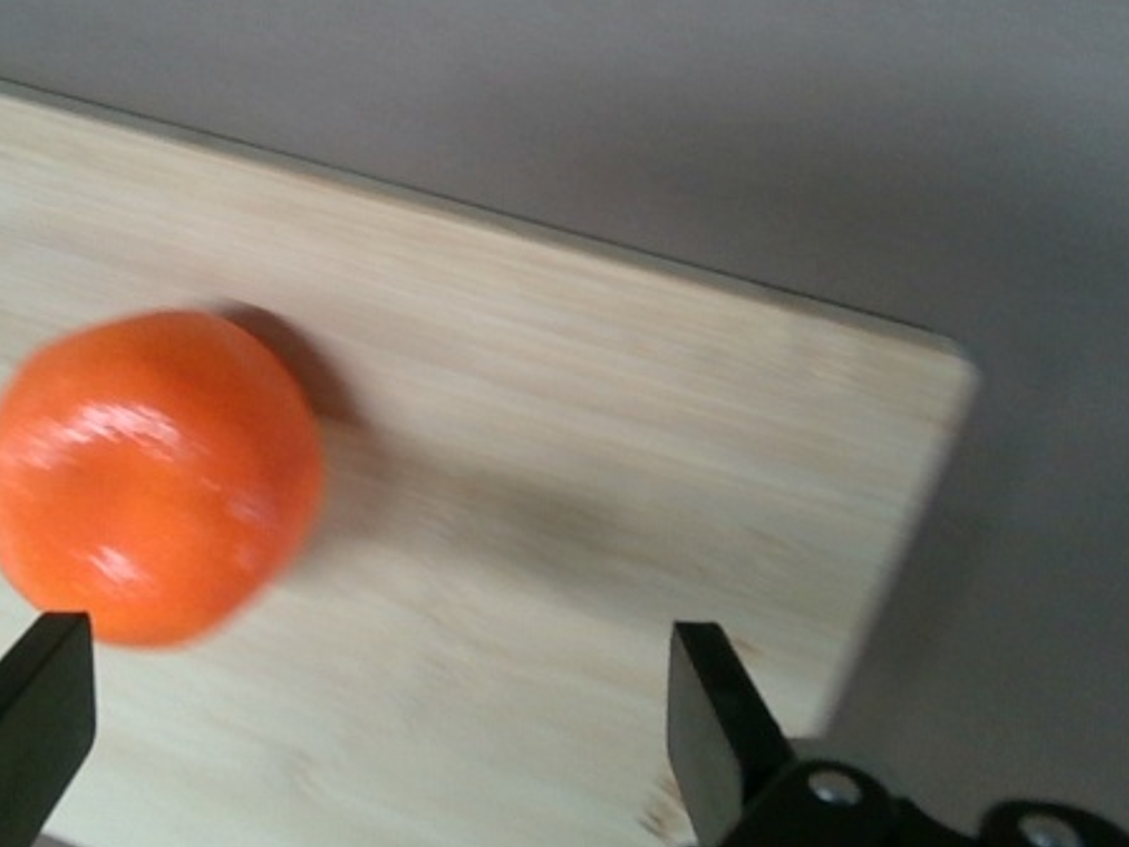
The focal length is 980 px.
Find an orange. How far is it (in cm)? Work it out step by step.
Pixel: (152, 480)
Edges: (152, 311), (152, 649)
Size in pixels = 649 - 311 = 338 px
True size ≈ 7.4 cm
Distance = focal length * true size / size in pixels = 980 * 7.4 / 338 = 21.5 cm
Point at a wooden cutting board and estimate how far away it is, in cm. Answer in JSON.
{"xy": [588, 475], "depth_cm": 23.9}
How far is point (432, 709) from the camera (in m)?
0.27
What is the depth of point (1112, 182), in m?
0.21
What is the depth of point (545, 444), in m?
0.24
